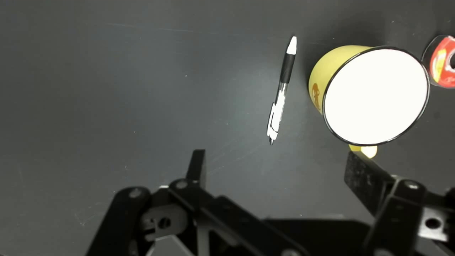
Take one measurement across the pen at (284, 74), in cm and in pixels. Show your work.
Physical span: about 13.9 cm
Opposite edges: (269, 142), (293, 36)
Apparent span = sqrt((293 - 269)^2 + (142 - 36)^2) = 109 px
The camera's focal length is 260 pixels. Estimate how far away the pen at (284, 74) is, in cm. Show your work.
Distance = focal length * physical span / apparent span = 260 * 13.9 / 109 = 33.2 cm
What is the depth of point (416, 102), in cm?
24.0
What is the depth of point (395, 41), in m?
0.302
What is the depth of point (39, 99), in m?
0.353
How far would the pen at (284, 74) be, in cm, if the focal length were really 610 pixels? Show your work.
Distance = focal length * physical span / apparent span = 610 * 13.9 / 109 = 77.8 cm
